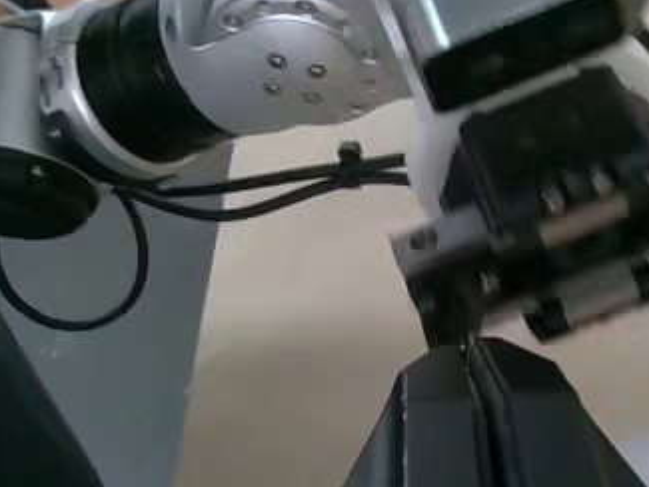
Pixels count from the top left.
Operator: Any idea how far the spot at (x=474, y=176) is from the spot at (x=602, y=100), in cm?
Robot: 2.8 centimeters
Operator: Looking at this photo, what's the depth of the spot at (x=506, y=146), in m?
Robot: 0.145 meters
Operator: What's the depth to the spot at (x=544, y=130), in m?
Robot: 0.144 meters
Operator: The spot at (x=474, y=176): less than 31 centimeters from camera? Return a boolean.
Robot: true
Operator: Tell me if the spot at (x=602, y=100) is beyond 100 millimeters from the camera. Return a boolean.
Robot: true
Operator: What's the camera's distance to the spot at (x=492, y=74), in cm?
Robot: 13.9 centimeters
